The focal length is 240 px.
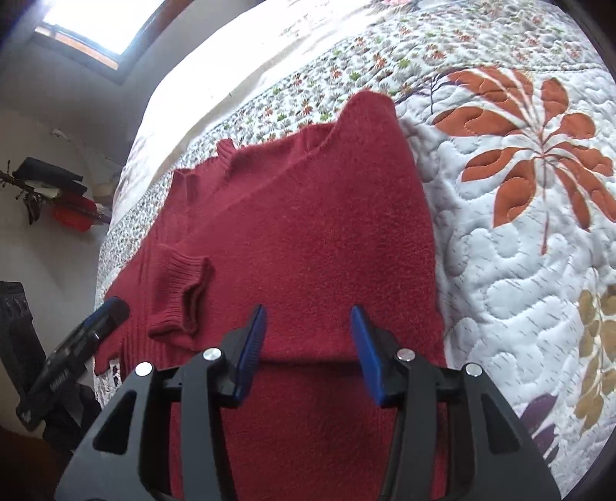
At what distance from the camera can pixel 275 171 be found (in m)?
0.209

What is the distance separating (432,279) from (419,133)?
4.16 inches

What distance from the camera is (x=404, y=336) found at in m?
0.107

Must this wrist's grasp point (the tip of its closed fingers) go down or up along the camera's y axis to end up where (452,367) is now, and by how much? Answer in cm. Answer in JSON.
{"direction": "down", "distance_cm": 2.7}

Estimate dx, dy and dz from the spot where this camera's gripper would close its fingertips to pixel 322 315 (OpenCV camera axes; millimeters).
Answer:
(8, 2, 15)

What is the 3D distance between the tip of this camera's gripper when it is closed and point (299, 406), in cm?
6.7

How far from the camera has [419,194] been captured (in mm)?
119

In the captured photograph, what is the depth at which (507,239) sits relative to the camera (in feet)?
0.289

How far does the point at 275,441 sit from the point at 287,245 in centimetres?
15.2

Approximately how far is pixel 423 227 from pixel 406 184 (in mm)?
27

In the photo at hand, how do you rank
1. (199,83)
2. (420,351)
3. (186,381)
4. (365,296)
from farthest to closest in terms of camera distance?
(199,83) → (365,296) → (420,351) → (186,381)

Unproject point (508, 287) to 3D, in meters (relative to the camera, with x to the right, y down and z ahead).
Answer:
(0.098, 0.017, 0.085)

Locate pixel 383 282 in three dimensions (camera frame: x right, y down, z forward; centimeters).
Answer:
(4.0, 1.5, 12.2)

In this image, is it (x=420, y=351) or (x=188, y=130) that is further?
(x=188, y=130)

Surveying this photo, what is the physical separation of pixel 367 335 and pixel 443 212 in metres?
0.088

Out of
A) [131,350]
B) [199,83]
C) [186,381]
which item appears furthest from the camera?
[199,83]

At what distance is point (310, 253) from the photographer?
162mm

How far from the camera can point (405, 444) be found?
1.60 inches

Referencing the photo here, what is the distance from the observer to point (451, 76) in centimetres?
11.8

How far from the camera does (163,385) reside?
0.208 ft

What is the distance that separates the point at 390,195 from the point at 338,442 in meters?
0.155

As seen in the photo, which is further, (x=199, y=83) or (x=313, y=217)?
(x=199, y=83)

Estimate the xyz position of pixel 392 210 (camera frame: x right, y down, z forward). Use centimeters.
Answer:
(4.5, -2.3, 12.1)

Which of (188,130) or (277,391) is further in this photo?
(188,130)

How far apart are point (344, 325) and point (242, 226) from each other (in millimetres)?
127

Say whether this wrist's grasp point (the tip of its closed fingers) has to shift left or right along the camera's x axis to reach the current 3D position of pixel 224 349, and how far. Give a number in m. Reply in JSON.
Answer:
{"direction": "left", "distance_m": 0.034}

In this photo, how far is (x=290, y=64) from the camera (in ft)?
0.904
